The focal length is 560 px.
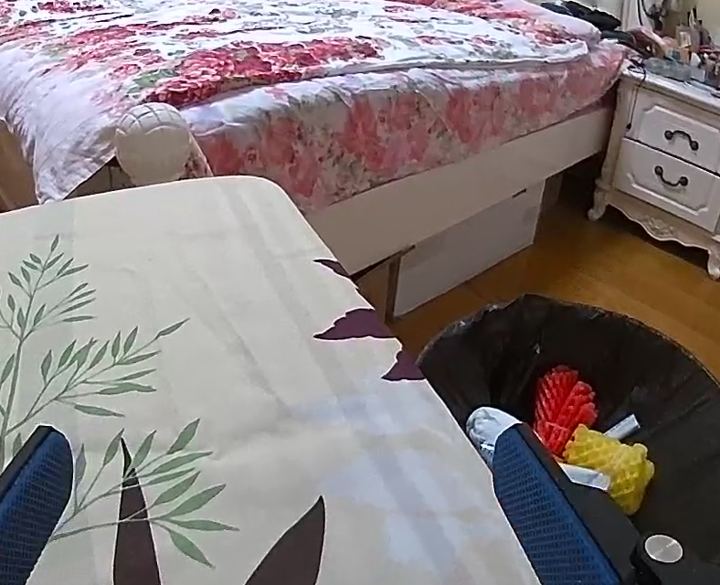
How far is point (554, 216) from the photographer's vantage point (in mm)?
1880

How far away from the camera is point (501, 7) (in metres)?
1.673

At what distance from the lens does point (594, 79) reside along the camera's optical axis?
4.908ft

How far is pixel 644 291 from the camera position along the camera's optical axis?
1.550 meters

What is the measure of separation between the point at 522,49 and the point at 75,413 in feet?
4.406

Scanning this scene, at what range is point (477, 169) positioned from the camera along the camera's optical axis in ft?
3.994

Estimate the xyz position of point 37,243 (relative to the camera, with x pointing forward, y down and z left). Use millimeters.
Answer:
(354, -35, 228)

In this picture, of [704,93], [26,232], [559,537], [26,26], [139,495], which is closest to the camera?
[559,537]

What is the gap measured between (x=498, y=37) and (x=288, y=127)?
805 millimetres

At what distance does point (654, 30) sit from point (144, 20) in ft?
5.737

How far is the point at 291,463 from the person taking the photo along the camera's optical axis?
22.9 centimetres

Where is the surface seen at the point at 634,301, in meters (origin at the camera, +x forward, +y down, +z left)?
(1.501, 0.028, -0.800)

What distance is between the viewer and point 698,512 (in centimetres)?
32.3

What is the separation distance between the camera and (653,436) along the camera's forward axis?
15.99 inches

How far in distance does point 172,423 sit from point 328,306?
120 mm

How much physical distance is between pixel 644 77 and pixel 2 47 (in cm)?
182.9

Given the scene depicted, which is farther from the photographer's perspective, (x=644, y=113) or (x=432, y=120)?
(x=644, y=113)

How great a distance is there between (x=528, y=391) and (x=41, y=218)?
1.389 feet

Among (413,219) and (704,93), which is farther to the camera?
(704,93)

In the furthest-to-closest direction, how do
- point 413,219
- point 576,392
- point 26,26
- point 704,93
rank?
point 704,93 → point 26,26 → point 413,219 → point 576,392

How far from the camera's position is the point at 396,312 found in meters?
1.339

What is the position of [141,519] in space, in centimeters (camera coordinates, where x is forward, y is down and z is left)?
(19.4, 8.9, 8.2)

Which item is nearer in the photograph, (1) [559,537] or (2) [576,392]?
(1) [559,537]
